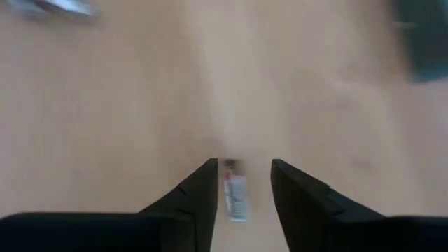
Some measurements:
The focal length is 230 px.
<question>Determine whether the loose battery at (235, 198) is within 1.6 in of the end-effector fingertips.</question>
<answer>no</answer>
